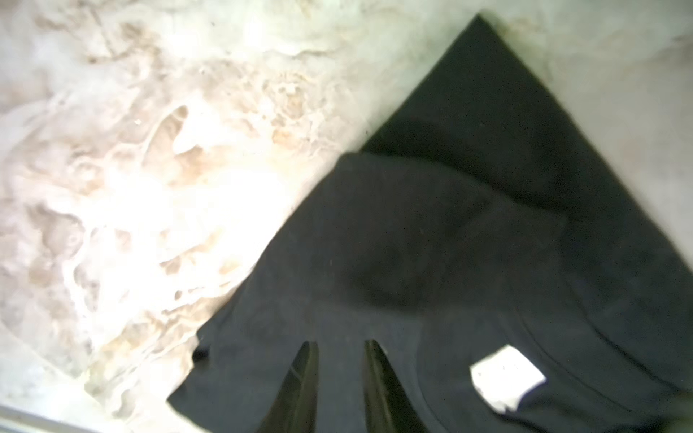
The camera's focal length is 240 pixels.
Prompt: Is the gripper going to be short of the black t-shirt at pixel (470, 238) even after moving 7.4 centimeters in the direction it points?
Response: No

Prompt: Is it a move to the right to line the TCP up with the black t-shirt?
Response: Yes

